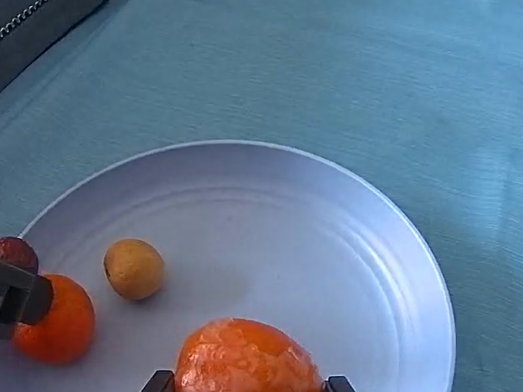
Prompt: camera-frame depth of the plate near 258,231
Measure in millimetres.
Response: The camera is 266 millimetres from the plate near 258,231.

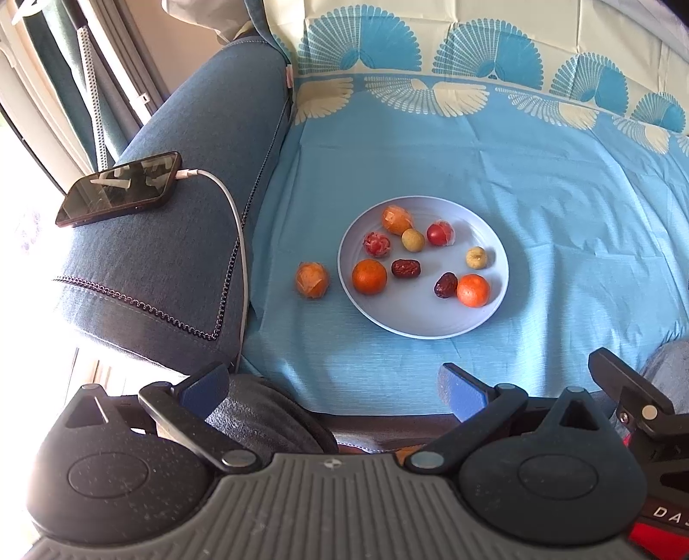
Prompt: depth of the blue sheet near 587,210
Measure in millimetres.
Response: The camera is 377 millimetres from the blue sheet near 587,210.

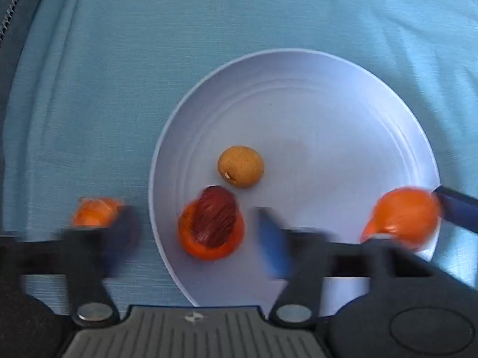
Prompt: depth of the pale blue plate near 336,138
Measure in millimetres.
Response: The camera is 224 millimetres from the pale blue plate near 336,138.

